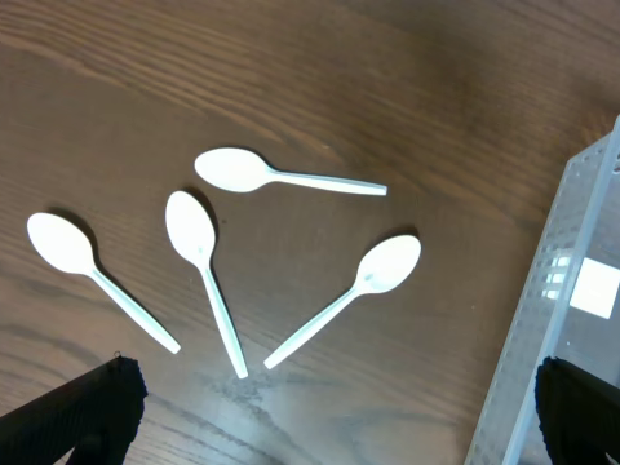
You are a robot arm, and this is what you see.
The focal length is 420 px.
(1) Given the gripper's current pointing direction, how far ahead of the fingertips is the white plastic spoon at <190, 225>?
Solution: 0.258 m
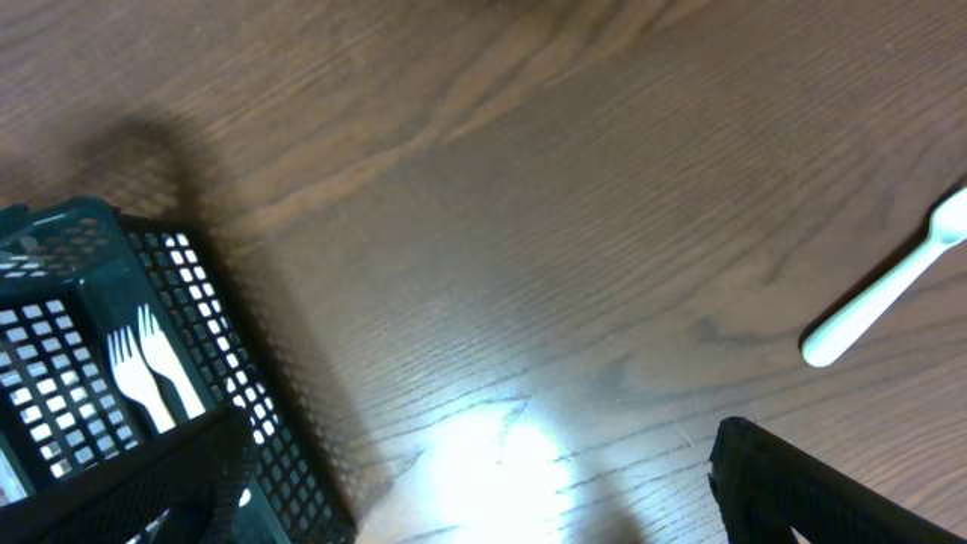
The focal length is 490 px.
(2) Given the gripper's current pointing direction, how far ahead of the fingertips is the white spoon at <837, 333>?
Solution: 0.199 m
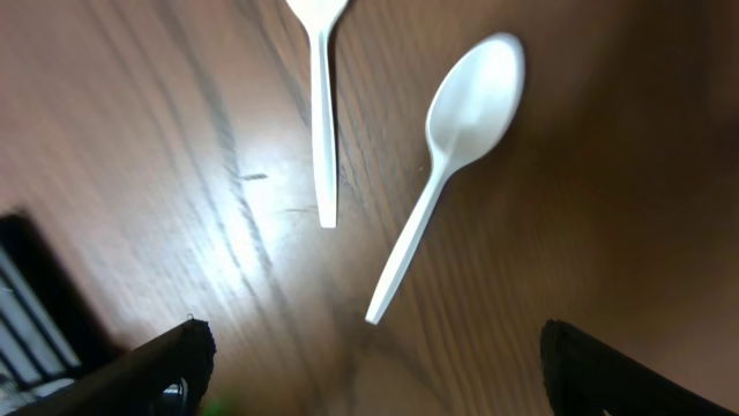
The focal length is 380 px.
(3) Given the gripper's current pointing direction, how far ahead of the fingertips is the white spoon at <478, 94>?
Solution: 0.115 m
